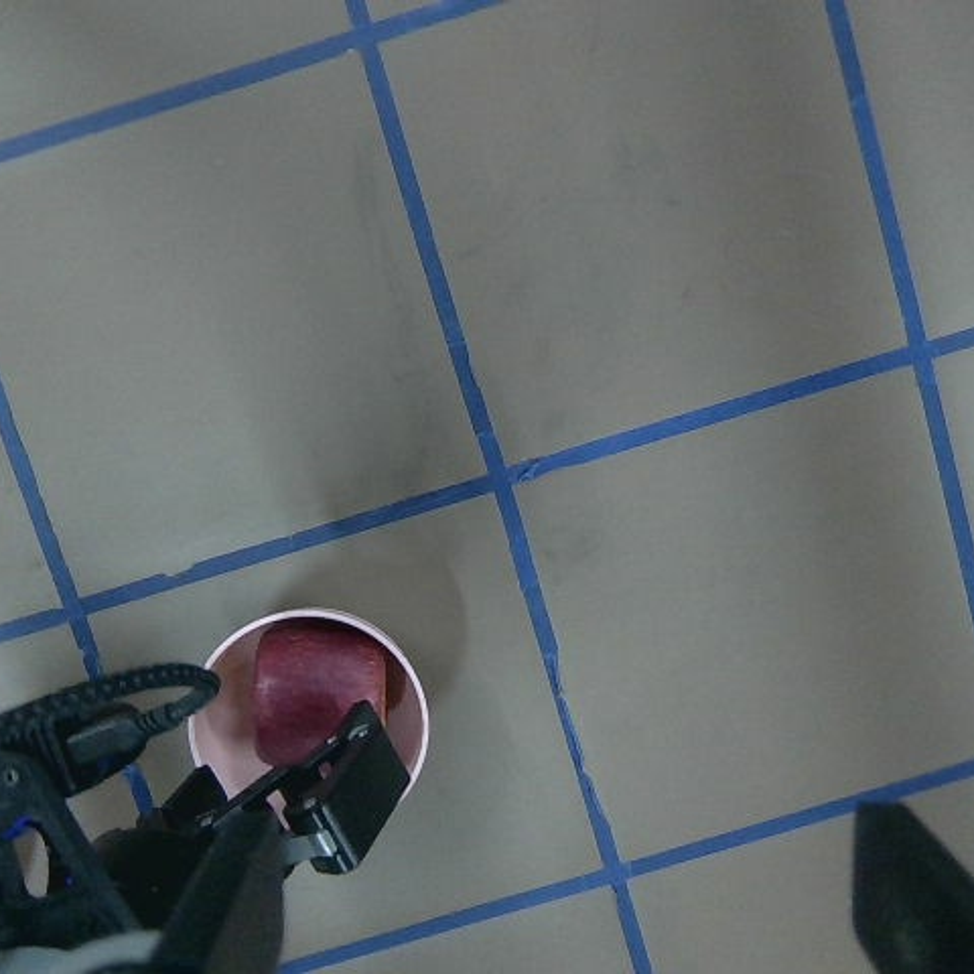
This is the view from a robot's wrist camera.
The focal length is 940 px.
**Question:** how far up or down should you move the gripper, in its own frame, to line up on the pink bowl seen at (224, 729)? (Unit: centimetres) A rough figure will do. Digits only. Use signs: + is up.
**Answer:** -10

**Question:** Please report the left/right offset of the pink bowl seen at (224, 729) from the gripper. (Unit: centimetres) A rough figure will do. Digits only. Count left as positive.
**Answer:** 15

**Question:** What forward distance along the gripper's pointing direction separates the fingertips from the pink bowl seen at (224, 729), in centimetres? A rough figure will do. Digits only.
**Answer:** 32

